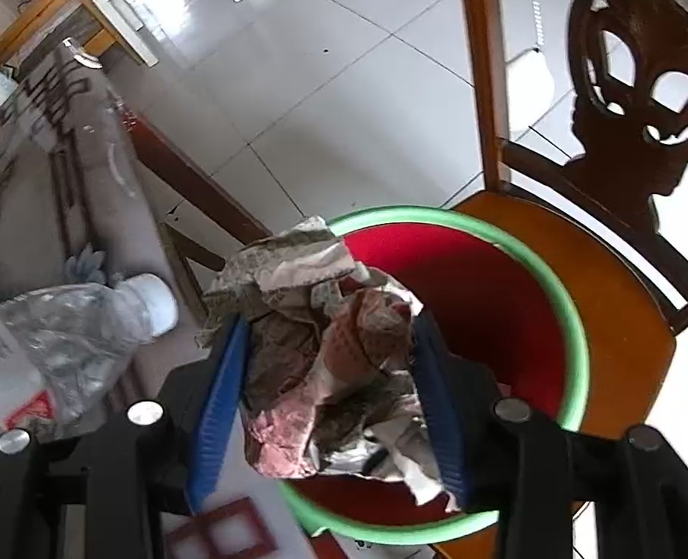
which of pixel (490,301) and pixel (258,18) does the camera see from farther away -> I think pixel (258,18).
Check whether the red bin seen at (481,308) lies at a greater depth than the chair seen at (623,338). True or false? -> False
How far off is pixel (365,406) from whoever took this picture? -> It's about 116 mm away.
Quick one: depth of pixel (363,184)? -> Estimated at 1164 mm.
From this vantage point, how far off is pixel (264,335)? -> It's roughly 121 mm from the lens.
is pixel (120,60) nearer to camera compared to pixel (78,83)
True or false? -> False
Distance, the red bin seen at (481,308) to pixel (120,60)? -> They're about 2234 mm apart.
